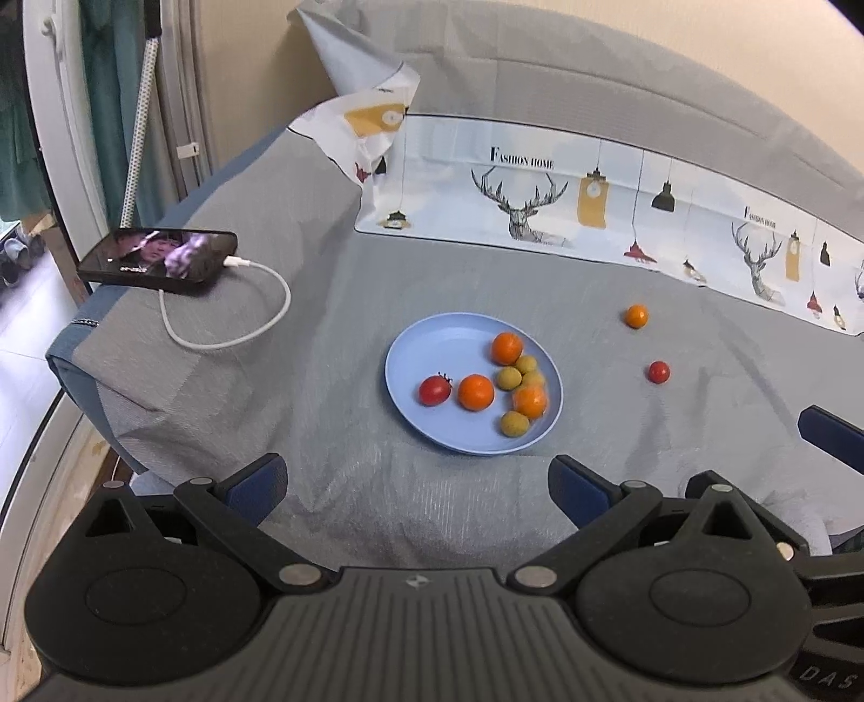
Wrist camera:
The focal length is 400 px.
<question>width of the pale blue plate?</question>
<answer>About 0.194 m.</answer>
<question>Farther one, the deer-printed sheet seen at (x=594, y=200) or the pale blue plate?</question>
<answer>The deer-printed sheet.</answer>
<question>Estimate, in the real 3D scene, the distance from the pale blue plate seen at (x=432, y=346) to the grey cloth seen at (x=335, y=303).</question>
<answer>About 0.146 m.</answer>
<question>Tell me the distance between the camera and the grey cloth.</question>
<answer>About 0.514 m.</answer>
